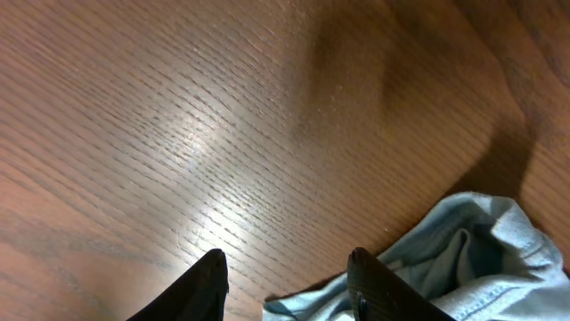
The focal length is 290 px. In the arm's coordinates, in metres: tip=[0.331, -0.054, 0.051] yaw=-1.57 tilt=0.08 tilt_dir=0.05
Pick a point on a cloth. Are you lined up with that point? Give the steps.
Cloth: at (479, 262)
Where the gripper would land: (286, 182)
Gap right in the picture: about 0.106 m
Gap up in the picture: about -0.041 m
Picture right, in the arm's axes = (cos(yaw), sin(yaw)) = (cos(-1.57), sin(-1.57)) = (0.001, -1.000)
Picture up, in the arm's axes = (-sin(yaw), cos(yaw)) = (1.000, 0.001)
Move = gap right * picture right + gap up * picture up = 0.106 * (0.001, -1.000) + (-0.041) * (1.000, 0.001) = (-0.041, -0.106) m
Target = tip + move = (0.331, -0.054) + (-0.041, -0.106) = (0.290, -0.160) m
Distance to move = sqrt((-0.041)^2 + (-0.106)^2) = 0.114 m
Lined up (within 0.02 m)? 0.114 >= 0.02, so no
